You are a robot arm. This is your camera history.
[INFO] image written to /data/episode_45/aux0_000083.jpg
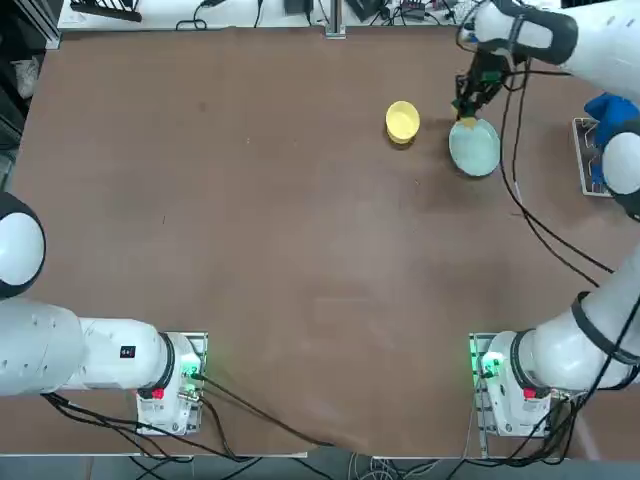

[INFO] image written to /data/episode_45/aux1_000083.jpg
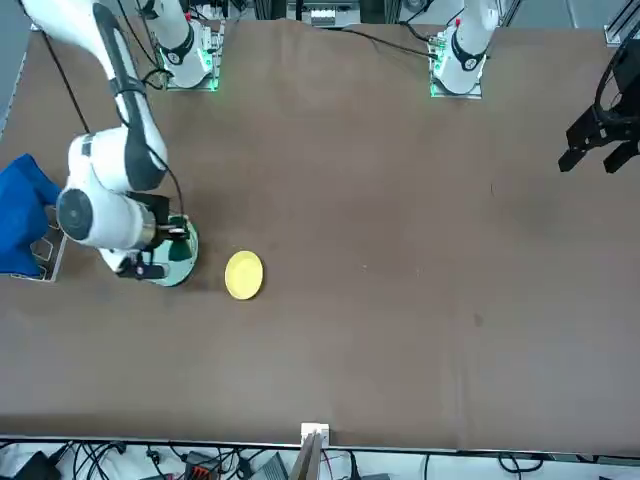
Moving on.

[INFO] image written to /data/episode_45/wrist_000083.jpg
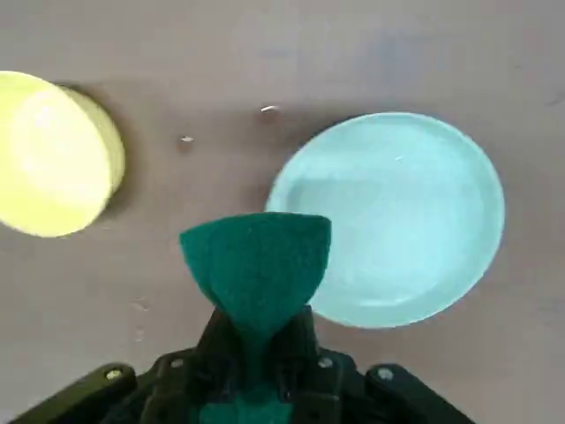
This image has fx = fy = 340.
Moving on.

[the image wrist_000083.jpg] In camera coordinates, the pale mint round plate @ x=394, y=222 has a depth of 282 mm.
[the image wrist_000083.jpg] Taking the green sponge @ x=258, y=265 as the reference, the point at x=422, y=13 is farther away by 104 mm.
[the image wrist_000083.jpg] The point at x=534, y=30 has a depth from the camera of 230 mm.
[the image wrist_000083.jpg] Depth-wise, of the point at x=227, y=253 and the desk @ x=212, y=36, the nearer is the point at x=227, y=253.
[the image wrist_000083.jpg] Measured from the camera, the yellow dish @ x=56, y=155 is 279 mm away.
